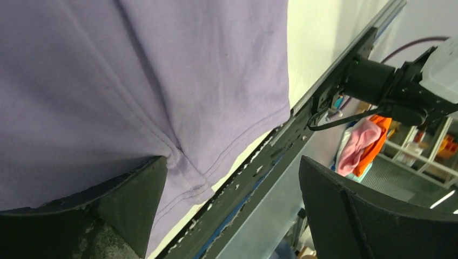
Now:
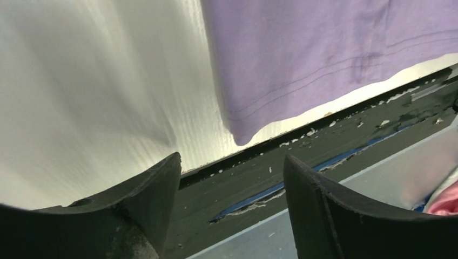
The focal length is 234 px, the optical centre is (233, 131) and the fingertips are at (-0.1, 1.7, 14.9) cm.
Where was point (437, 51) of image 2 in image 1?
[260, 132]
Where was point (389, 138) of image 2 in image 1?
[270, 173]
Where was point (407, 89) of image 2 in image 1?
[263, 143]
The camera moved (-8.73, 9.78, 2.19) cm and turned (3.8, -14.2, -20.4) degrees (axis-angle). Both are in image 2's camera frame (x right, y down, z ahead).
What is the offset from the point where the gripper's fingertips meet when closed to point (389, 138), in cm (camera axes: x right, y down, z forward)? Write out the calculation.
Same point in image 1: (270, 173)
Lens distortion: small
Without the rotation = (270, 173) rotated by (-3.8, 14.2, 20.4) degrees = (311, 214)
Disparity in x = 311 − 389 = -78 px
Pixels from centre = 311 − 233 = 78 px
Depth = (focal length × move right − pixels from centre × move ahead) / disparity = (234 × (-8.73) − 78 × 2.19) / (-78) = (-2042.82 − 170.82) / (-78) = -2213.64 / (-78) = 28.4 cm
Right of the camera ≈ 19.3 cm
Down from the camera ≈ 0.8 cm
From the fingertips = (right, down, depth) − fingertips = (19.3, 0.8, 28.4) − (-0.1, 1.7, 14.9) = (19.4, -0.9, 13.5) cm
Would the fingertips close on that exact spot? no
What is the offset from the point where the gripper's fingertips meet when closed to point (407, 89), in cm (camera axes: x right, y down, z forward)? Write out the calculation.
Same point in image 1: (263, 143)
Lens distortion: small
Without the rotation = (263, 143) rotated by (-3.8, 14.2, 20.4) degrees = (315, 181)
Disparity in x = 315 − 407 = -92 px
Pixels from centre = 315 − 233 = 82 px
Depth = (focal length × move right − pixels from centre × move ahead) / disparity = (234 × (-8.73) − 82 × 2.19) / (-92) = (-2042.82 − 179.58) / (-92) = -2222.4 / (-92) = 24.2 cm
Right of the camera ≈ 18.3 cm
Down from the camera ≈ -4.4 cm
From the fingertips = (right, down, depth) − fingertips = (18.3, -4.4, 24.2) − (-0.1, 1.7, 14.9) = (18.4, -6.1, 9.3) cm
Would the fingertips close on that exact spot? no
